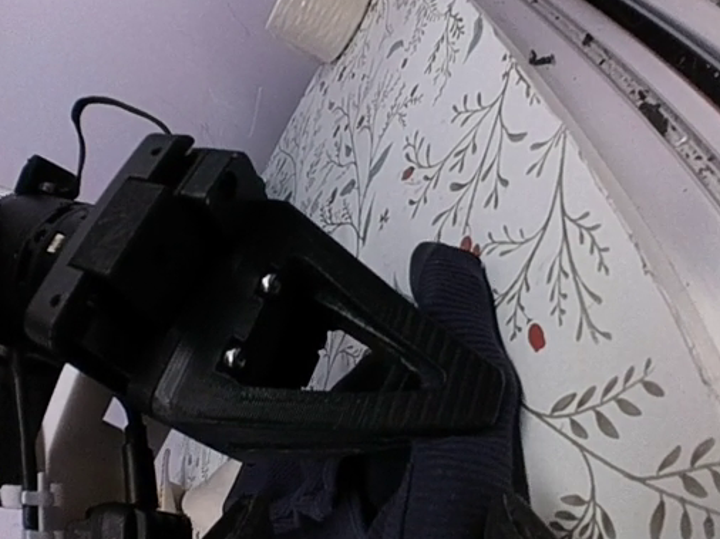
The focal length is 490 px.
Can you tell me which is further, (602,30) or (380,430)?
(602,30)

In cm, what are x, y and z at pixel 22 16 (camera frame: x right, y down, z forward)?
(-50.5, -37.5, 53.5)

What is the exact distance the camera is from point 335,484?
148mm

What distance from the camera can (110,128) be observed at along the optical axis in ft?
2.300

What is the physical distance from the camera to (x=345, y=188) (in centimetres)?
31.2

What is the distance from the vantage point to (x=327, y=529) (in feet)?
0.478

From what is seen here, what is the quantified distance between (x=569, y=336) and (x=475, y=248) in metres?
0.056

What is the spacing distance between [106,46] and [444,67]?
59.7 centimetres

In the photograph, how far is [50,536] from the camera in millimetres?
95

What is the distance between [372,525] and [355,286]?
0.066m

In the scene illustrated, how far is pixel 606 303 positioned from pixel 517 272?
0.121 ft

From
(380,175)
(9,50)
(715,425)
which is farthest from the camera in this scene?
(9,50)

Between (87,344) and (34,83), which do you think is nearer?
(87,344)

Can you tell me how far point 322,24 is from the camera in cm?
45.1

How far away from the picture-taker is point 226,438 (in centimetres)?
11.6

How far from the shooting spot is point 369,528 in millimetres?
133

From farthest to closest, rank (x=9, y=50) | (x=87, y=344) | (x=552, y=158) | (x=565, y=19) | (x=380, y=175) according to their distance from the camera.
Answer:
(x=9, y=50) → (x=380, y=175) → (x=565, y=19) → (x=552, y=158) → (x=87, y=344)

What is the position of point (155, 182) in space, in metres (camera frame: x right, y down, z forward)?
(-0.051, -0.022, 0.113)

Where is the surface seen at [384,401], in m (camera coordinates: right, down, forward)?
(0.006, 0.031, 0.111)

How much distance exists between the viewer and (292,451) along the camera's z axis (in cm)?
12.0

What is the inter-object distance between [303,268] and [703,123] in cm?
11.9

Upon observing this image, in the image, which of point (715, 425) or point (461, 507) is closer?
point (715, 425)
